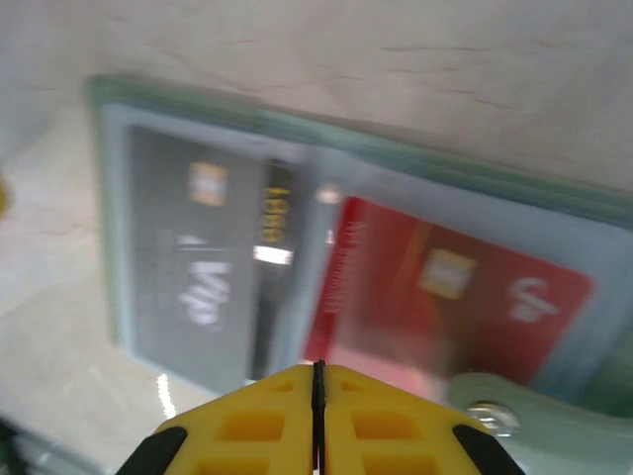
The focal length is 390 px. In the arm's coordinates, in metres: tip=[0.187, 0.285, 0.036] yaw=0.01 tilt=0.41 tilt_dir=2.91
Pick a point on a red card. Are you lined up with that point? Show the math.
Red card: pixel (429, 297)
Going straight down, the gripper lands at: (345, 338)
Gap right in the picture ≈ 0.021 m
Gap up in the picture ≈ 0.018 m
Picture right, in the arm's axes = (cos(yaw), sin(yaw)) = (cos(0.01), sin(0.01)) = (1.000, 0.010)
Picture up, in the arm's axes = (-sin(yaw), cos(yaw)) = (-0.010, 1.000)
Move = gap right × picture right + gap up × picture up = 0.021 × (1.000, 0.010) + 0.018 × (-0.010, 1.000) = (0.021, 0.018) m
Target = tip + move = (0.187, 0.285) + (0.021, 0.018) = (0.208, 0.303) m
Length of the move = √(0.021² + 0.018²) = 0.028 m
Lined up (within 0.02 m)? 0.028 ≥ 0.02, so no
